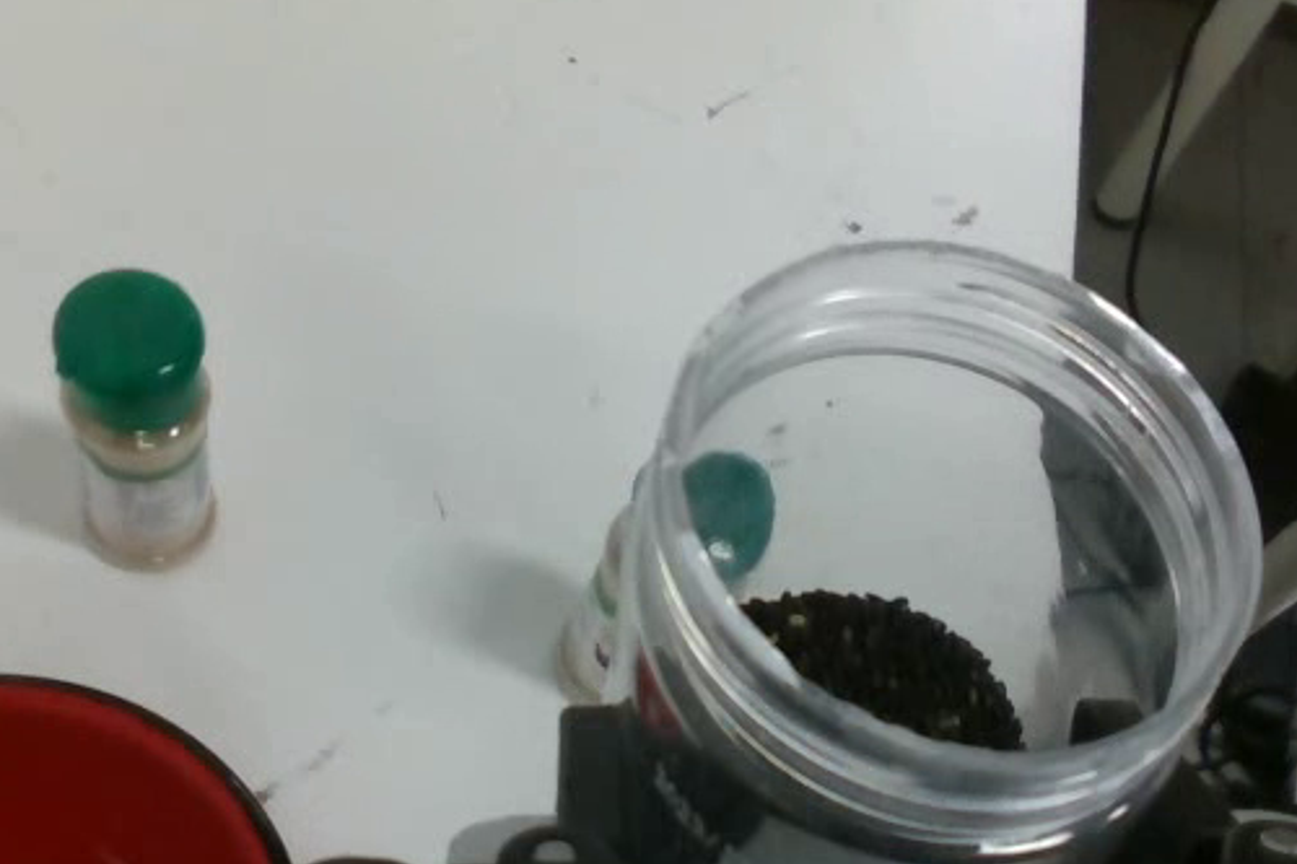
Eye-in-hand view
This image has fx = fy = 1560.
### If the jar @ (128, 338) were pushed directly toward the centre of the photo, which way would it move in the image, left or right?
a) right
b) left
a)

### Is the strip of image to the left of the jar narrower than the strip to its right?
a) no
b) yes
b)

